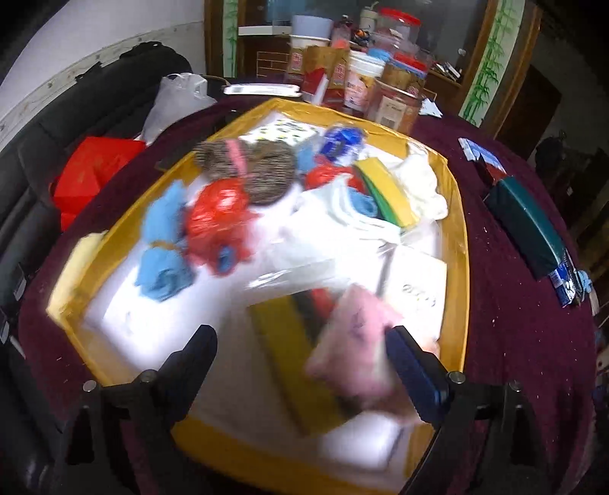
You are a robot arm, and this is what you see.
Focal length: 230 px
Prompt: Please tell me whether the surface at [327, 432] or the surface at [152, 201] is farther from the camera.
Response: the surface at [152, 201]

Prompt: How much distance separates the camera from the surface at [482, 324]?
Response: approx. 155 mm

Prompt: Is the surface at [312, 289] nearer than 100 mm to the camera or not? True or false?
Response: false

Prompt: Farther one, the surface at [275, 80] or the surface at [429, 254]?
Response: the surface at [275, 80]

Prompt: What distance is the surface at [237, 205] from the camera at?
Response: approx. 144 mm

Prompt: Say how far the surface at [312, 289] is from the surface at [237, 205].
Response: approx. 72 mm

